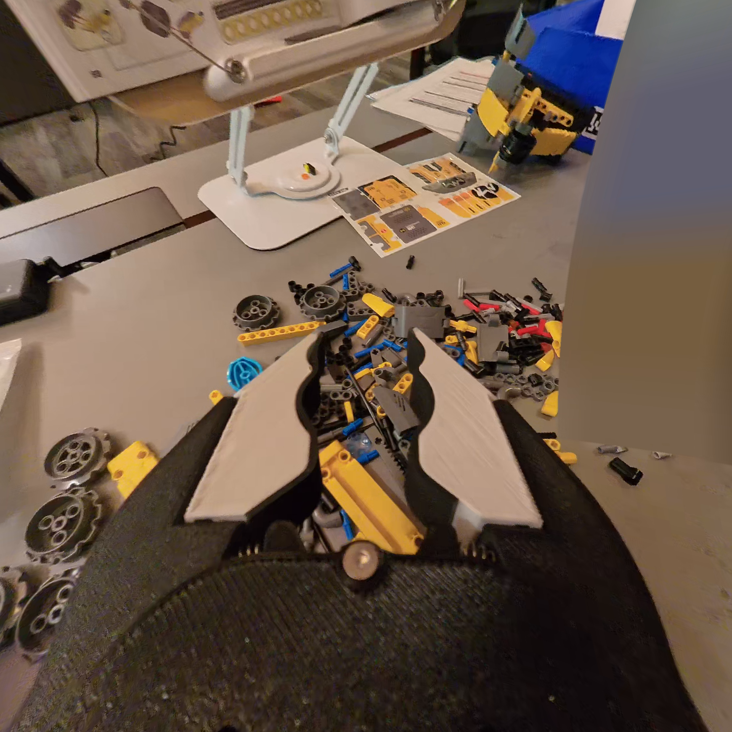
the spot at pixel (63, 260) z distance from camera:
31.7 cm.
the spot at pixel (432, 212) z distance from camera:
34.2 cm.
the spot at pixel (309, 278) z distance from camera:
29.4 cm.
the spot at pixel (291, 302) z distance from camera:
27.8 cm.
